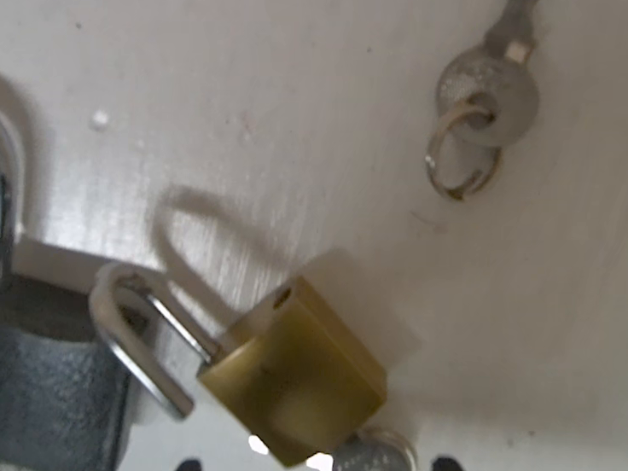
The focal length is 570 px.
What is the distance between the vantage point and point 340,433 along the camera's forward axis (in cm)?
10.6

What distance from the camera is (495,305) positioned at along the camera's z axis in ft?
0.345

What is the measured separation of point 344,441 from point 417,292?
0.031m

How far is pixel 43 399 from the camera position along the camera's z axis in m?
0.102

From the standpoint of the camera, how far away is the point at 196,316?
10.9 cm

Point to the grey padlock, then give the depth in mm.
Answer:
[39, 384], 101 mm

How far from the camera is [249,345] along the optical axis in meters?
0.101

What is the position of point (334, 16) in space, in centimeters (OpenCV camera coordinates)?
(0.3, -3.2, 8.7)

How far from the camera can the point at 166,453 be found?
12.1 centimetres

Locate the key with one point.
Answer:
(369,469)

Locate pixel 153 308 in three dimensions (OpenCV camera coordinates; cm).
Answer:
(-2.9, 1.2, 10.6)

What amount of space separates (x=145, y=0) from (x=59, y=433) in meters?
0.071

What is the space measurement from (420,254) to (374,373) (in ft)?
0.071

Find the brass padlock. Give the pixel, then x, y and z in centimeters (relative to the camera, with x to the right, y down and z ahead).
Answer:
[295,367], at (-0.3, 2.1, 10.2)

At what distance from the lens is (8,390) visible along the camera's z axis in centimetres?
10.3

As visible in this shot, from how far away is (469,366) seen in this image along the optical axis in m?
0.110

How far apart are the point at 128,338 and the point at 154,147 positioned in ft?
0.099

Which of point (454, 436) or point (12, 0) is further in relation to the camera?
point (454, 436)
